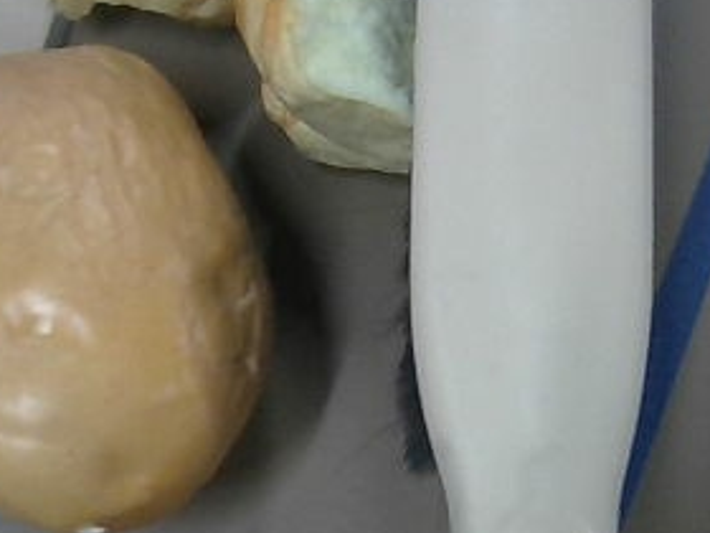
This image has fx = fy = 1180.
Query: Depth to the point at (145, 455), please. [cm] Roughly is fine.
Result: 19 cm
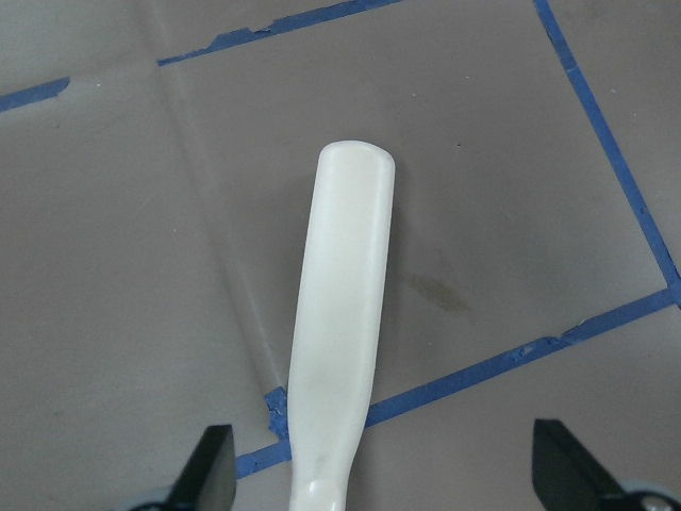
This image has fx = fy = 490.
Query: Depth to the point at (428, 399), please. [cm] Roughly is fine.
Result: 27 cm
